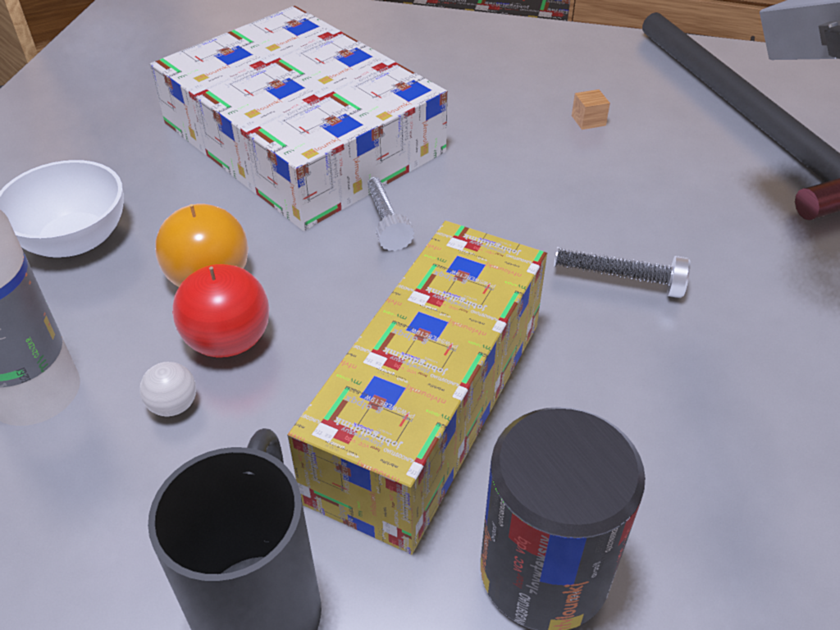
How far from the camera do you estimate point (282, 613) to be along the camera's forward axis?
0.41 metres

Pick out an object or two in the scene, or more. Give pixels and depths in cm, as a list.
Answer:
- bolt [638, 270]: 62.9 cm
- cube [590, 109]: 77.8 cm

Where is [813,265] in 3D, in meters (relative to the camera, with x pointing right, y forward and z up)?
(0.309, 0.663, 0.039)

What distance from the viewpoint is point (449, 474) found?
511mm

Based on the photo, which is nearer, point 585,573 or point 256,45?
point 585,573

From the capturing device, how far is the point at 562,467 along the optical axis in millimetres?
403

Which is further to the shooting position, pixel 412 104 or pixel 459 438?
pixel 412 104

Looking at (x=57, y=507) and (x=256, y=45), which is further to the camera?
(x=256, y=45)

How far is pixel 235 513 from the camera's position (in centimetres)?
44.8

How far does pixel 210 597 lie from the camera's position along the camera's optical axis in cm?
37.6

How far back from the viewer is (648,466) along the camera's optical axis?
53.3 centimetres

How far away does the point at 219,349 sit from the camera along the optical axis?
0.57 m

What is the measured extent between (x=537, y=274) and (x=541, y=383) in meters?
0.08

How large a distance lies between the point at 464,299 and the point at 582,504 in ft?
0.59

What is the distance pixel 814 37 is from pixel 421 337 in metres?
0.31

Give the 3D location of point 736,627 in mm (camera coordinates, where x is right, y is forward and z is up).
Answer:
(173, 461, -171)

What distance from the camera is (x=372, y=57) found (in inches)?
29.90

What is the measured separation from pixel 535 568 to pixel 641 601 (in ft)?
0.32
